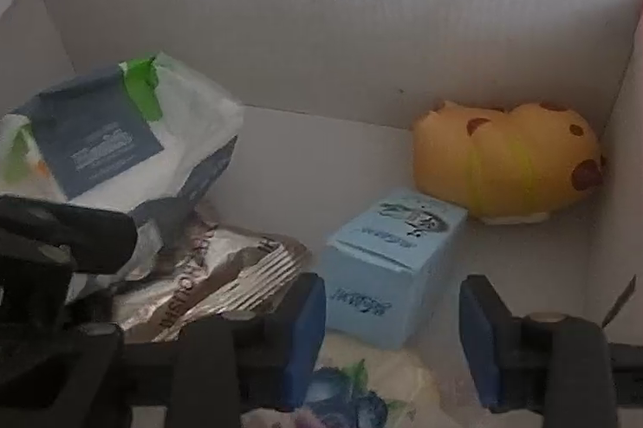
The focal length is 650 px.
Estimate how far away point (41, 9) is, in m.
0.27
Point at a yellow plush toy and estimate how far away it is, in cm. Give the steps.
Pixel: (516, 165)
Endpoints: (414, 161), (604, 162)
Apparent size = √((604 − 414)² + (162 − 161)²) = 190 px
Physical size ≈ 7.4 cm
Distance = focal length × physical size ÷ apparent size = 650 × 7.4 ÷ 190 = 25.3 cm
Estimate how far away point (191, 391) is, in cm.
7.2
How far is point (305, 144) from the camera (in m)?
0.30
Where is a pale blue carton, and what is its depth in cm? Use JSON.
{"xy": [381, 267], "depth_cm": 18.9}
